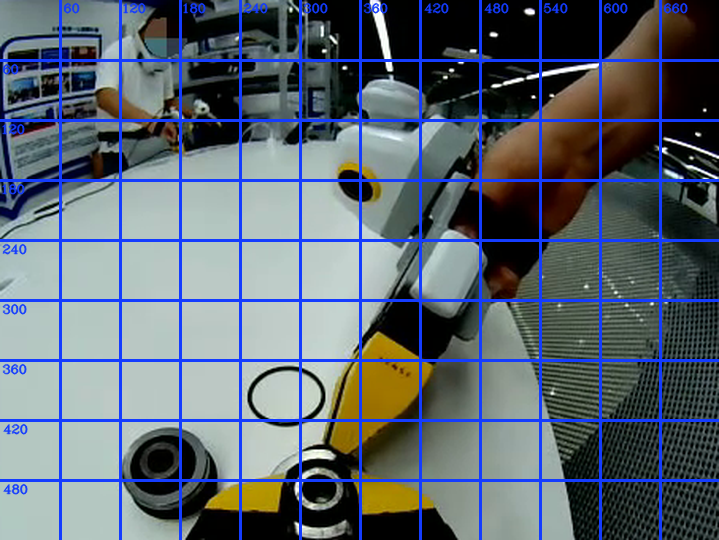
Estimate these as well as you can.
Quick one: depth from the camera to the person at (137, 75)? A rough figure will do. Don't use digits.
One thousand one hundred fifteen millimetres
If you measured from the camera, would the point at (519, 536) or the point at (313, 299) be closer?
The point at (519, 536)
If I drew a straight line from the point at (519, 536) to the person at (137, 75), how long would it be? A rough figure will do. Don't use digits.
One thousand eight hundred six millimetres
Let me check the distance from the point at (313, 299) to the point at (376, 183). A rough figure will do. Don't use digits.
One hundred twenty-two millimetres
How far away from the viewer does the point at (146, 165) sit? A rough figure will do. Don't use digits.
One thousand one hundred twenty-six millimetres
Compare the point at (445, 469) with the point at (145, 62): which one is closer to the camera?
The point at (445, 469)
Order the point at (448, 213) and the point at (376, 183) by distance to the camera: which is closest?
The point at (448, 213)
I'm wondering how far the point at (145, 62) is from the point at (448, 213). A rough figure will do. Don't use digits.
One thousand seven hundred one millimetres
